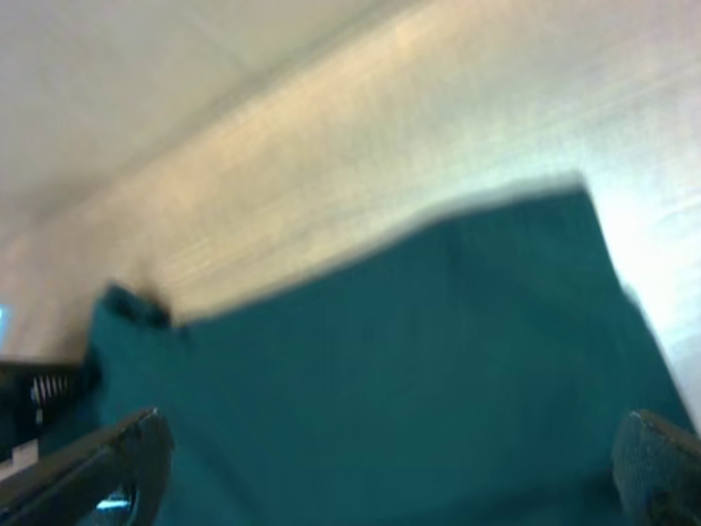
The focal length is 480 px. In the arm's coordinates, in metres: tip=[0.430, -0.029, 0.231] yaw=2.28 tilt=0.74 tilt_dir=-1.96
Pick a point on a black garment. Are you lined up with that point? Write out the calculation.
Black garment: at (411, 395)
Spot straight below the gripper: (530, 386)
Offset right in the picture ~ -0.084 m
Offset up in the picture ~ -0.008 m
Picture right, in the arm's axes = (cos(yaw), sin(yaw)) = (cos(2.28), sin(2.28)) = (-0.651, 0.759)
Picture up, in the arm's axes = (-sin(yaw), cos(yaw)) = (-0.759, -0.651)
Move = offset right * picture right + offset up * picture up = -0.084 * (-0.651, 0.759) + (-0.008) * (-0.759, -0.651) = (0.061, -0.059) m
New position = tip + move = (0.430, -0.029) + (0.061, -0.059) = (0.491, -0.088) m
Distance to move = sqrt(0.061**2 + (-0.059)**2) = 0.085 m
Lined up (within 0.02 m)? 0.085 >= 0.02, so no
